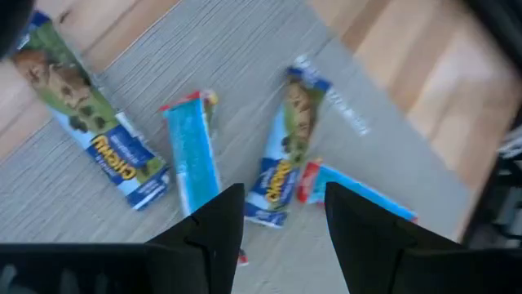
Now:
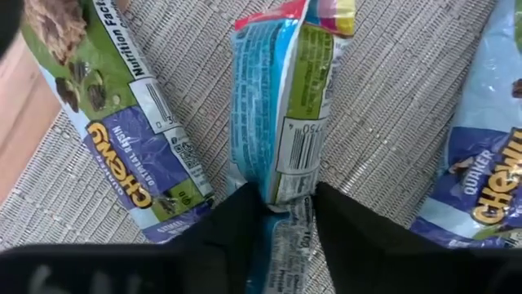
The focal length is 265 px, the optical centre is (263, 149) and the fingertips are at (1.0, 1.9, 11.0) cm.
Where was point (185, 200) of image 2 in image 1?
[155, 167]
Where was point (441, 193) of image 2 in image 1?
[254, 188]
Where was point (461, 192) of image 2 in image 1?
[261, 187]
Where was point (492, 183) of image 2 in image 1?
[272, 182]
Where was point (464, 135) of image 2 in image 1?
[264, 161]
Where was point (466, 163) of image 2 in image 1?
[264, 173]
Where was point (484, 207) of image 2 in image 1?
[270, 193]
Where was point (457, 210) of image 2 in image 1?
[260, 196]
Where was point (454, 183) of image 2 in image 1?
[259, 183]
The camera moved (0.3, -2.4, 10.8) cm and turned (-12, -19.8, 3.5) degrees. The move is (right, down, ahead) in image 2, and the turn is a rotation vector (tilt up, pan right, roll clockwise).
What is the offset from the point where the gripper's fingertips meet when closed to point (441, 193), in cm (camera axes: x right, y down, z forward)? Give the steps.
In image 1: (254, 188)
Lens distortion: small
Corrected for the turn = (254, 188) rotated by (12, 19.8, -3.5) degrees = (349, 130)
Disparity in x = 349 − 441 = -92 px
Pixels from centre = 349 − 263 = 86 px
Depth = (focal length × move right − pixels from centre × move ahead) / disparity = (265 × 0.3 − 86 × 10.8) / (-92) = (79.5 − 928.8) / (-92) = -849.3 / (-92) = 9.2 cm
Right of the camera = (x − centre x) × depth / focal length = (441 − 263) × 9.2 / 265 = 6.2 cm
Down from the camera = (y − centre y) × depth / focal length = (193 − 149) × 9.2 / 265 = 1.5 cm
From the fingertips = (right, down, depth) − fingertips = (6.2, 1.5, 9.2) − (1.0, 1.9, 11.0) = (5.2, -0.4, -1.8) cm
If I closed now, would that point be between the fingertips? no
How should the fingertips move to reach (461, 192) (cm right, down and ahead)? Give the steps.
In image 1: (261, 187)
Lens distortion: small
Corrected for the turn = (261, 187) rotated by (12, 19.8, -3.5) degrees = (357, 128)
Disparity in x = 357 − 461 = -104 px
Pixels from centre = 357 − 263 = 94 px
Depth = (focal length × move right − pixels from centre × move ahead) / disparity = (265 × 0.3 − 94 × 10.8) / (-104) = (79.5 − 1015.2) / (-104) = -935.7 / (-104) = 9.0 cm
Right of the camera = (x − centre x) × depth / focal length = (461 − 263) × 9.0 / 265 = 6.7 cm
Down from the camera = (y − centre y) × depth / focal length = (192 − 149) × 9.0 / 265 = 1.5 cm
From the fingertips = (right, down, depth) − fingertips = (6.7, 1.5, 9.0) − (1.0, 1.9, 11.0) = (5.7, -0.4, -2.0) cm
If I closed now, would that point be between the fingertips? no
